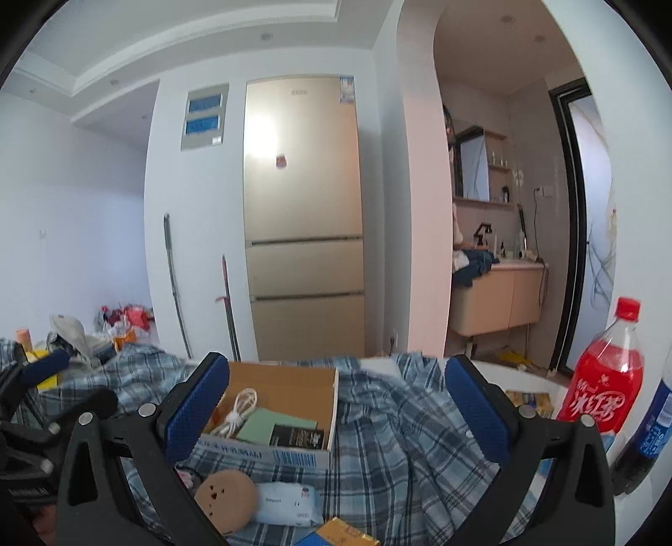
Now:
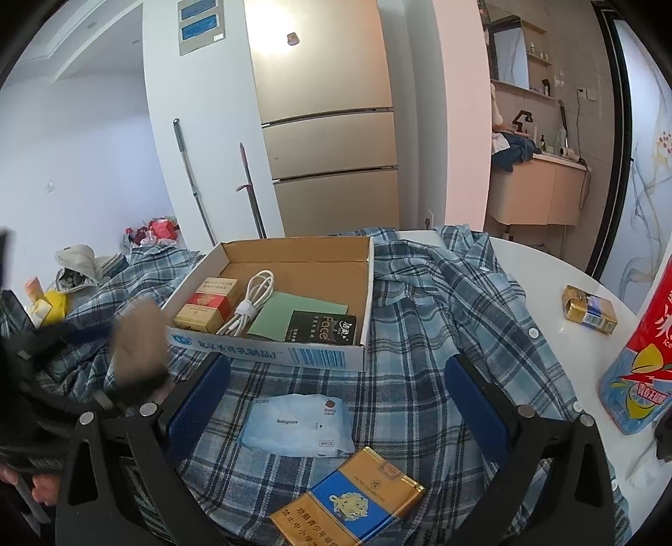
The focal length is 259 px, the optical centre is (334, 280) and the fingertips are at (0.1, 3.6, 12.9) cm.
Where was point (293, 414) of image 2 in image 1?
[278, 495]
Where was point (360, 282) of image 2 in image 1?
[327, 403]
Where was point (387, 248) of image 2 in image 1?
[349, 377]
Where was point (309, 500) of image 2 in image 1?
out of view
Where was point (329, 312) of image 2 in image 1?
[302, 426]
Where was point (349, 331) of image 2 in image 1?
[318, 441]
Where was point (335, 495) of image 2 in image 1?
out of view
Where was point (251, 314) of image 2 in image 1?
[238, 423]
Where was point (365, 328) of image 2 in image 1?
[330, 439]
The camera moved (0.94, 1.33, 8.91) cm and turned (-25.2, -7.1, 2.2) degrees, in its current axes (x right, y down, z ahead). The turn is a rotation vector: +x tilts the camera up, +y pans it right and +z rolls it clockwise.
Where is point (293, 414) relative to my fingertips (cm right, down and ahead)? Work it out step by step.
In image 1: (278, 495)
Lens distortion: too large to triangulate
Depth ≈ 16.3 cm
Right of the camera ≈ -2.9 cm
Down from the camera ≈ 9.5 cm
Offset = (right, down, depth) - fingertips = (-2.9, 9.5, 16.3) - (0.1, 3.6, 12.9) = (-3.0, 5.9, 3.4) cm
Would the fingertips close on that exact spot? no
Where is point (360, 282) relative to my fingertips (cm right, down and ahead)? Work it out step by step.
In image 1: (327, 403)
Lens distortion: small
Without the rotation = (327, 403) rotated by (25.2, 7.1, -2.2) degrees = (361, 281)
Disparity in x = 361 - 360 = 1 px, too small to triangulate
Depth ≈ 32.9 cm
Right of the camera = (x - centre x) * depth / focal length = (360 - 334) * 32.9 / 259 = 3.3 cm
Down from the camera = (y - centre y) * depth / focal length = (282 - 280) * 32.9 / 259 = 0.3 cm
Offset = (right, down, depth) - fingertips = (3.3, 0.3, 32.9) - (0.1, 3.6, 12.9) = (3.2, -3.3, 20.0) cm
Would the fingertips close on that exact spot? no
